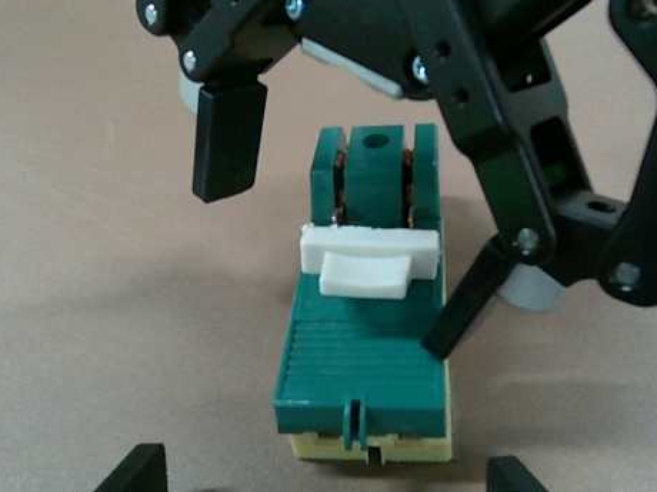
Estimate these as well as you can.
From where this photo was taken, how far away is the point at (257,394)? [millimetres] A rough figure will do. Number only.
173
How far does the point at (47,197) lie from the point of view of this shot? [millimetres] A rough figure will do. Number only.
275
What's the range from the camera to the point at (474,471)? [millimetres] A rough figure will do. Number only.
143
What's the depth of the point at (644,80) in this frame? [millimetres] A rough figure will do. Number only.
282
Is the point at (466,367) in excess of 300 millimetres from the lens?
no
